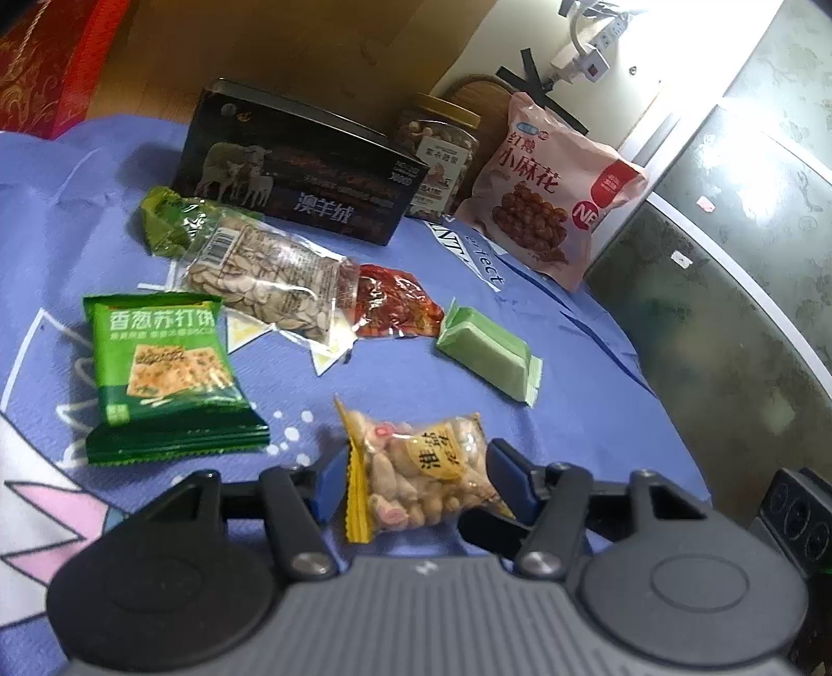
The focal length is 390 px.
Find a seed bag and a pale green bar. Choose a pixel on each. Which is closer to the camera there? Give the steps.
Seed bag: pixel (260, 271), depth ≈ 19.9 cm
Pale green bar: pixel (486, 354), depth ≈ 26.0 cm
Depths: 19.9 < 26.0
Closer: seed bag
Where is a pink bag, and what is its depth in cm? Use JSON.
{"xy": [551, 193], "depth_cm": 48.3}
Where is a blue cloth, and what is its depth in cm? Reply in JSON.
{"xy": [572, 416], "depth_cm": 29.2}
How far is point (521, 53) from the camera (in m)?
0.43
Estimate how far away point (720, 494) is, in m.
0.47
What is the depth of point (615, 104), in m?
0.54
